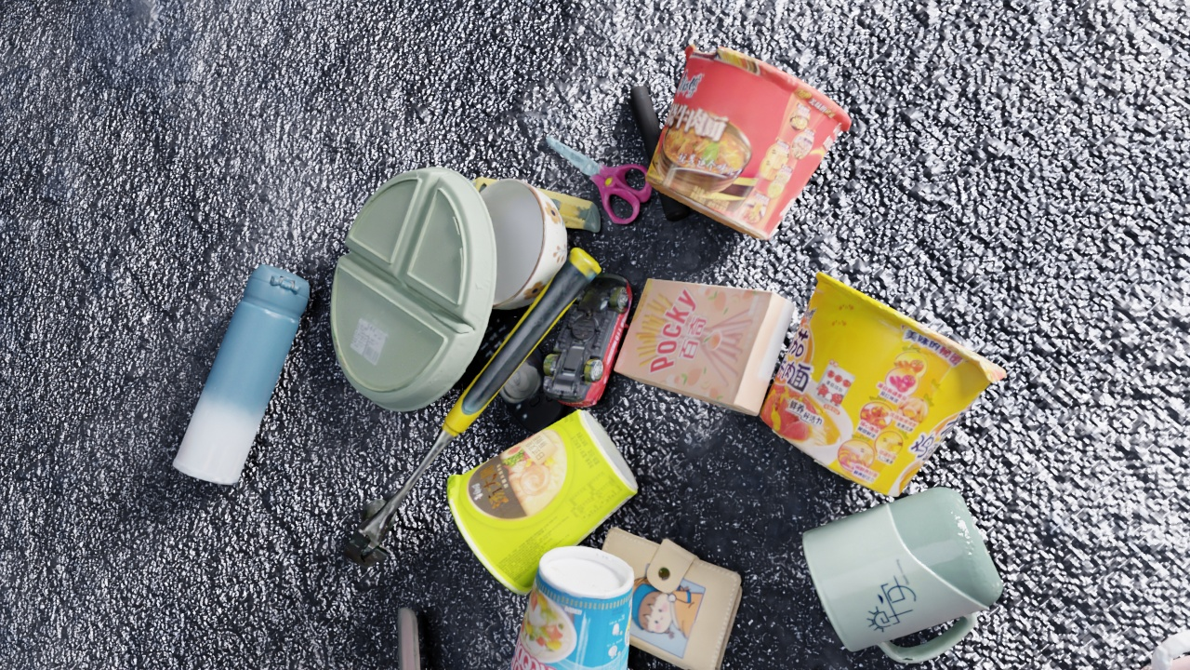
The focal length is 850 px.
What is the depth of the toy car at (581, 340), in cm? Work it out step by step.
Edges: (614, 274), (563, 404)
Real size parallel to the image plane ≈ 11.8 cm
Size in the image = √((614 - 563)² + (404 - 274)²) = 140 px
Distance = focal length · real size / size in the image = 850 · 11.8 / 140 = 71.6 cm
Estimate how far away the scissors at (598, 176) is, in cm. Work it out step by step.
Edges: (551, 136), (624, 224)
Real size parallel to the image plane ≈ 10.4 cm
Size in the image = √((624 - 551)² + (224 - 136)²) = 114 px
Distance = focal length · real size / size in the image = 850 · 10.4 / 114 = 77.5 cm
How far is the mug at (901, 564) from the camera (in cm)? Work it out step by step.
Edges: (824, 610), (989, 552)
Real size parallel to the image plane ≈ 11.7 cm
Size in the image = √((989 - 824)² + (610 - 552)²) = 175 px
Distance = focal length · real size / size in the image = 850 · 11.7 / 175 = 56.8 cm
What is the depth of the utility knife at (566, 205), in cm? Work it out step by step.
Edges: (474, 186), (601, 220)
Real size parallel to the image plane ≈ 12.3 cm
Size in the image = √((601 - 474)² + (220 - 186)²) = 131 px
Distance = focal length · real size / size in the image = 850 · 12.3 / 131 = 79.8 cm
